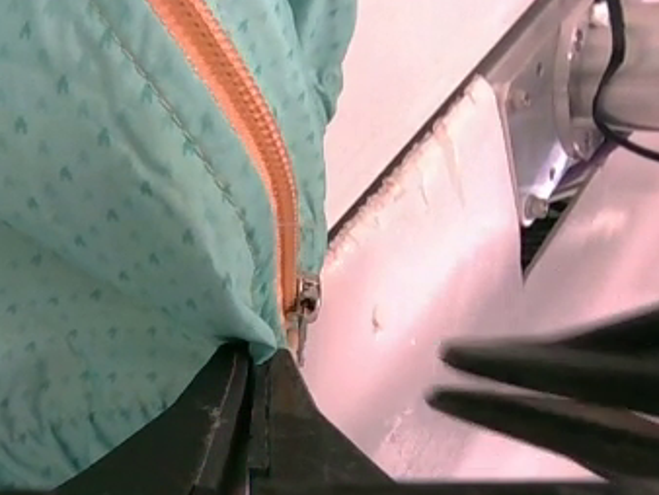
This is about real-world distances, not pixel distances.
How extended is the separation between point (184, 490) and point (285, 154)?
0.073m

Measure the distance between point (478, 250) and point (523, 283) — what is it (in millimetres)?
68

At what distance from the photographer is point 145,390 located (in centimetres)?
15.3

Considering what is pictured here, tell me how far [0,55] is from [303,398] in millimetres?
72

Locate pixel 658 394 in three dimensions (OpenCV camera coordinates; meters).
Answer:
(0.063, 0.028, 0.149)

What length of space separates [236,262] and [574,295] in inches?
15.62

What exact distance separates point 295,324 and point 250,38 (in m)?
0.057

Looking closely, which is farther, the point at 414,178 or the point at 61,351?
the point at 414,178

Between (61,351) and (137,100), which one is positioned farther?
(61,351)

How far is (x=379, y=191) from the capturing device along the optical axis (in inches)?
11.45

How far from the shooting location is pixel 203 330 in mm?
137

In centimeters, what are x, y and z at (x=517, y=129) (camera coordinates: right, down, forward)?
(8.9, -5.6, 37.0)

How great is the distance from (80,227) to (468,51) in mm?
244

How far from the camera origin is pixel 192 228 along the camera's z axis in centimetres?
12.3

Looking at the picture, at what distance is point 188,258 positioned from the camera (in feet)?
0.414

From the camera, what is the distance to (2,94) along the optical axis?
120 millimetres

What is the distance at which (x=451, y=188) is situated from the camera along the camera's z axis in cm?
32.9

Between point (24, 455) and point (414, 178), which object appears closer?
point (24, 455)

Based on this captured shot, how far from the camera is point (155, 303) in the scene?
0.440 feet

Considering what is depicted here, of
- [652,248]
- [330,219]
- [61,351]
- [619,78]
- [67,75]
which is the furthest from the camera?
[652,248]

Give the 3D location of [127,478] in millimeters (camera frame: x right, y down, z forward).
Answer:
(-22, 25, 81)

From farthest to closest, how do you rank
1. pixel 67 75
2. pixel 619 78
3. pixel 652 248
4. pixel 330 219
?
pixel 652 248, pixel 619 78, pixel 330 219, pixel 67 75

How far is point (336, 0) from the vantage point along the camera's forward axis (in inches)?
7.65
